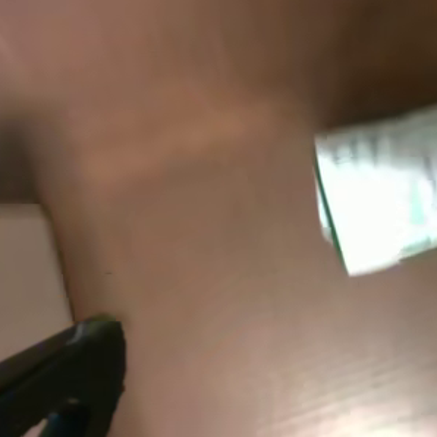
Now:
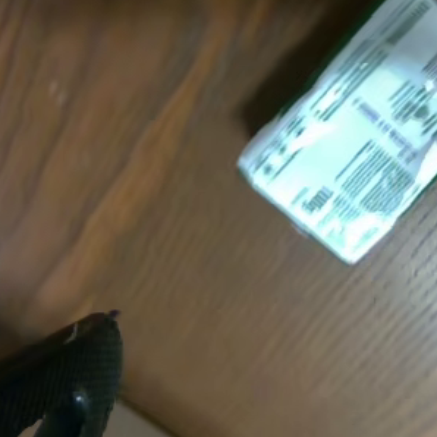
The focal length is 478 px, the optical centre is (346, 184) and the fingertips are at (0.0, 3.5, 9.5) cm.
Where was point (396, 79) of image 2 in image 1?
out of view
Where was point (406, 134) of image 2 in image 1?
out of view
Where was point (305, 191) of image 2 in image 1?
[351, 186]
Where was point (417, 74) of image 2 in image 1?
out of view
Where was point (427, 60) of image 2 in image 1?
out of view
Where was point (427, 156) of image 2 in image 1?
out of view
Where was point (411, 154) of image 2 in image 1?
out of view
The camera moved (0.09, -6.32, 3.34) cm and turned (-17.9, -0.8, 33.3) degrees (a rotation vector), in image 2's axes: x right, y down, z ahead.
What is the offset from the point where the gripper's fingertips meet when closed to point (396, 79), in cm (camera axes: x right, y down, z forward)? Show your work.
In image 1: out of view, so can't triangulate
Depth ≈ 14.8 cm
Right of the camera = (x - centre x) * depth / focal length = (396 - 346) * 14.8 / 478 = 1.5 cm
Down from the camera = (y - centre y) * depth / focal length = (79 - 184) * 14.8 / 478 = -3.3 cm
Offset = (right, down, depth) - fingertips = (1.5, -3.3, 14.8) - (0.0, 3.5, 9.5) = (1.5, -6.8, 5.3) cm
Would the fingertips close on that exact spot? no
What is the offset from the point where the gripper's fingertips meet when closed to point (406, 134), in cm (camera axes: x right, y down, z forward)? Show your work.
In image 1: out of view, so can't triangulate
Depth ≈ 15.3 cm
Right of the camera = (x - centre x) * depth / focal length = (406 - 346) * 15.3 / 478 = 1.9 cm
Down from the camera = (y - centre y) * depth / focal length = (134 - 184) * 15.3 / 478 = -1.6 cm
Offset = (right, down, depth) - fingertips = (1.9, -1.6, 15.3) - (0.0, 3.5, 9.5) = (1.9, -5.1, 5.8) cm
Would the fingertips close on that exact spot? no
